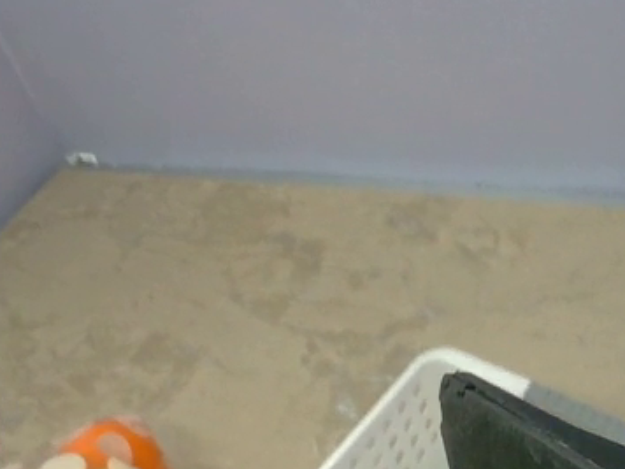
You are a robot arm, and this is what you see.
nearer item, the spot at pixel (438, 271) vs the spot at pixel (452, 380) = spot at pixel (452, 380)
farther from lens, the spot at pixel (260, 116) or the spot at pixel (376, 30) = spot at pixel (260, 116)
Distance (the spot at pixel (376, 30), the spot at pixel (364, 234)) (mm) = 178
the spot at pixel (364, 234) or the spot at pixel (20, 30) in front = spot at pixel (364, 234)
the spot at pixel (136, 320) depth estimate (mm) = 694
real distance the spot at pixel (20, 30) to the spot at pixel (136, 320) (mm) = 416
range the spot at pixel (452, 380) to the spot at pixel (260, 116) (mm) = 677
